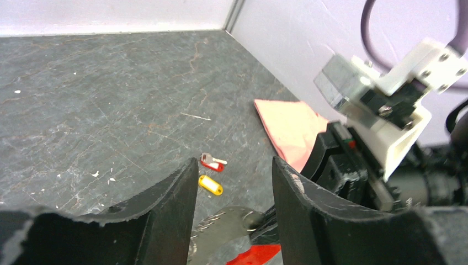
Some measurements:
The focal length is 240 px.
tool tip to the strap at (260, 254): 14.1 centimeters.
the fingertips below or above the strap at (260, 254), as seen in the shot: Above.
